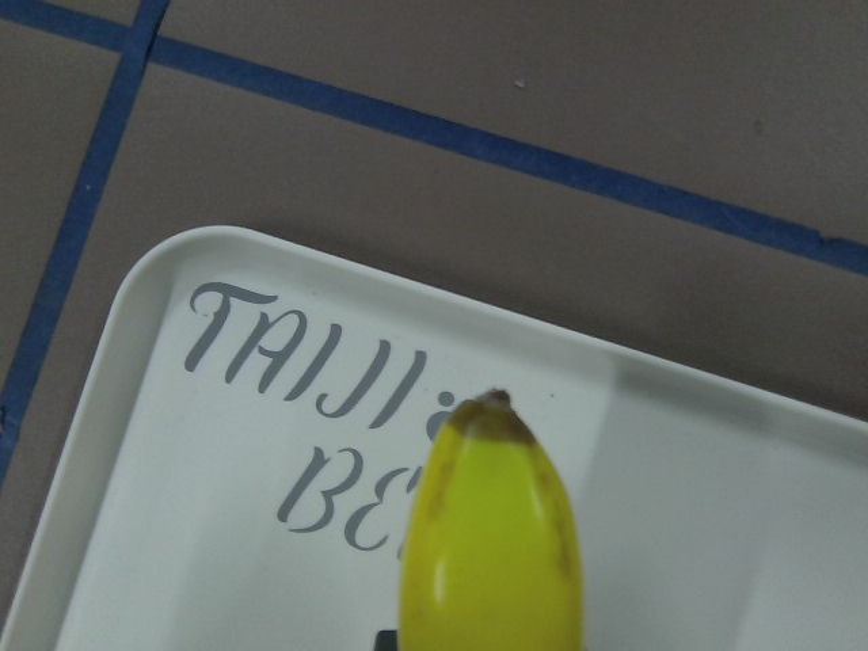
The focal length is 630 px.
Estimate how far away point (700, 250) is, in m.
0.202
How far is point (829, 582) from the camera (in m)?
0.191
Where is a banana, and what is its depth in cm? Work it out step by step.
Pixel: (490, 556)
Opposite edges: (410, 520), (573, 520)
Apparent size = 573 - 410 = 163 px
Actual size ≈ 3.2 cm
Depth = focal length * actual size / apparent size = 630 * 3.2 / 163 = 12.4 cm
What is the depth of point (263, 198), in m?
0.207
